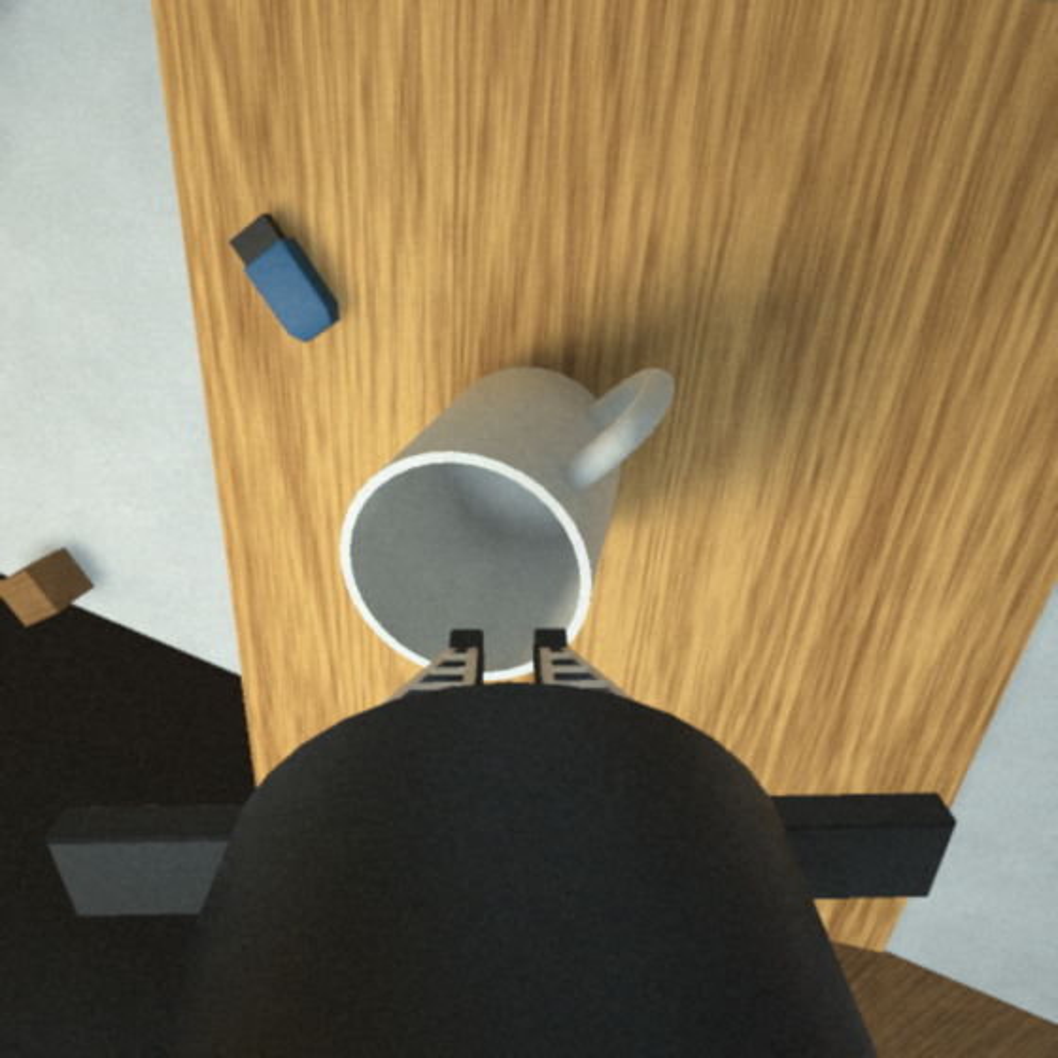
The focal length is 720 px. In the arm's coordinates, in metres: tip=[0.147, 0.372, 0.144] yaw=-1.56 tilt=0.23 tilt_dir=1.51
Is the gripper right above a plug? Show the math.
Plug: at (286, 278)
Spot straight below the gripper: (563, 508)
Offset right in the image ~ -0.126 m
Offset up in the image ~ 0.046 m
Image right, in the arm's axes = (cos(yaw), sin(yaw)) = (cos(-1.56), sin(-1.56)) = (0.011, -1.000)
Image up, in the arm's axes = (-sin(yaw), cos(yaw)) = (1.000, 0.011)
Move = offset right * image right + offset up * image up = -0.126 * (0.011, -1.000) + 0.046 * (1.000, 0.011) = (0.045, 0.127) m
Target = tip + move = (0.147, 0.372) + (0.045, 0.127) = (0.192, 0.499) m
Distance to move = sqrt(0.045**2 + 0.127**2) = 0.135 m
Lined up (within 0.02 m)? 0.135 >= 0.02, so no
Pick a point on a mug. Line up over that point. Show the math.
Mug: at (490, 524)
Spot straight below the gripper: (563, 508)
Offset right in the image ~ -0.047 m
Offset up in the image ~ -0.056 m
Image right, in the arm's axes = (cos(yaw), sin(yaw)) = (cos(-1.56), sin(-1.56)) = (0.011, -1.000)
Image up, in the arm's axes = (-sin(yaw), cos(yaw)) = (1.000, 0.011)
Move = offset right * image right + offset up * image up = -0.047 * (0.011, -1.000) + (-0.056) * (1.000, 0.011) = (-0.057, 0.046) m
Target = tip + move = (0.147, 0.372) + (-0.057, 0.046) = (0.090, 0.418) m
Distance to move = sqrt((-0.057)**2 + 0.046**2) = 0.073 m
Lined up to begin with (within 0.02 m)? 0.073 >= 0.02, so no
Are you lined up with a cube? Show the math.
Cube: at (44, 586)
Spot straight below the gripper: (563, 508)
Offset right in the image ~ -0.278 m
Offset up in the image ~ -0.107 m
Image right, in the arm's axes = (cos(yaw), sin(yaw)) = (cos(-1.56), sin(-1.56)) = (0.011, -1.000)
Image up, in the arm's axes = (-sin(yaw), cos(yaw)) = (1.000, 0.011)
Move = offset right * image right + offset up * image up = -0.278 * (0.011, -1.000) + (-0.107) * (1.000, 0.011) = (-0.110, 0.277) m
Target = tip + move = (0.147, 0.372) + (-0.110, 0.277) = (0.037, 0.649) m
Distance to move = sqrt((-0.110)**2 + 0.277**2) = 0.298 m
Lined up (within 0.02 m)? 0.298 >= 0.02, so no
